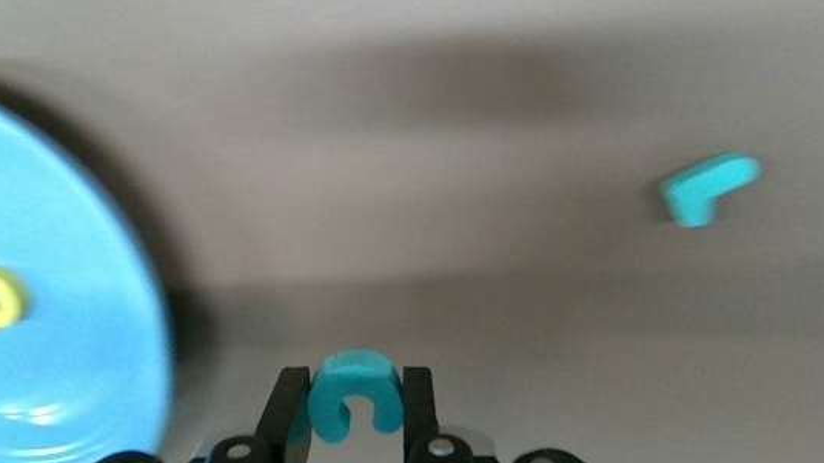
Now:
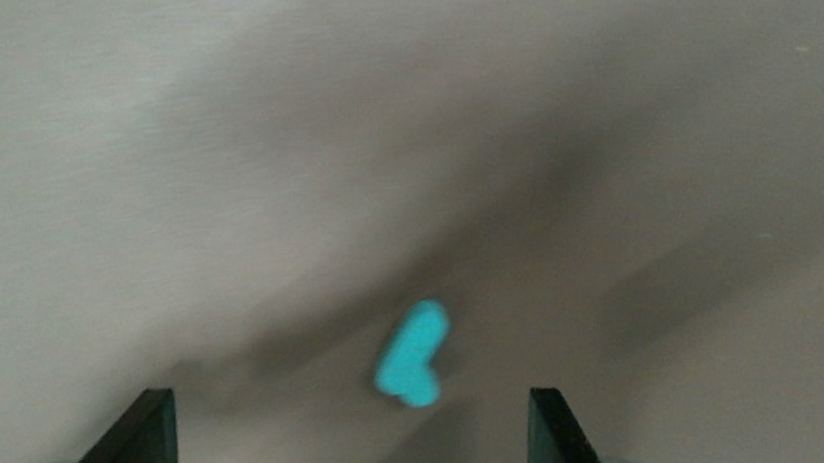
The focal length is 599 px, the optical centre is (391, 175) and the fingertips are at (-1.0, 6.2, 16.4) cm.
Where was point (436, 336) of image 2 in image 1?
[742, 179]
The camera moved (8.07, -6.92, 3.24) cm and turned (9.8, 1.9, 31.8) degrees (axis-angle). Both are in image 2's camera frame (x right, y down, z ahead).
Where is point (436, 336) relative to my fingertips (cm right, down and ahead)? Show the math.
In image 1: (742, 179)
Lens distortion: small
With the camera's turn undone = (742, 179) rotated by (-9.8, -1.9, -31.8) degrees = (691, 100)
Parallax in x = 691 - 436 = 255 px
Pixels from centre = 691 - 391 = 300 px
Depth = (focal length * move right - pixels from centre * move ahead) / parallax = (599 * 8.07 - 300 * 3.24) / 255 = (4833.93 - 972) / 255 = 3861.93 / 255 = 15.1 cm
Right of the camera = (x - centre x) * depth / focal length = (436 - 391) * 15.1 / 599 = 1.1 cm
Down from the camera = (y - centre y) * depth / focal length = (336 - 175) * 15.1 / 599 = 4.1 cm
From the fingertips = (right, down, depth) - fingertips = (1.1, 4.1, 15.1) - (-1.0, 6.2, 16.4) = (2.1, -2.1, -1.3) cm
Between the fingers? no
